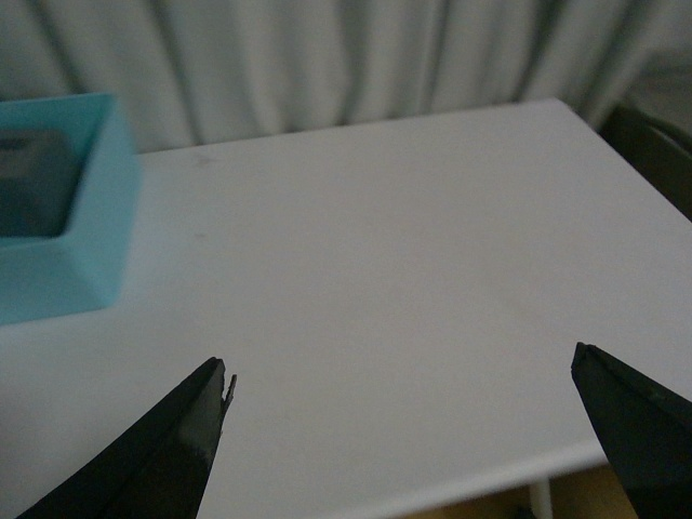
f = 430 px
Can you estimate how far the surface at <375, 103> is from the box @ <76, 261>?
Around 44.0 centimeters.
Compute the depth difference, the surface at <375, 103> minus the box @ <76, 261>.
Around 26.1 centimeters.
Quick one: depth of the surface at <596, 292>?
Around 43.3 centimeters.
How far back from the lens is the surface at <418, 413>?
Around 35.5 centimeters.
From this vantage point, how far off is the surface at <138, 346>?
Around 39.5 centimeters.
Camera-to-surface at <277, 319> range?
Around 41.4 centimeters.
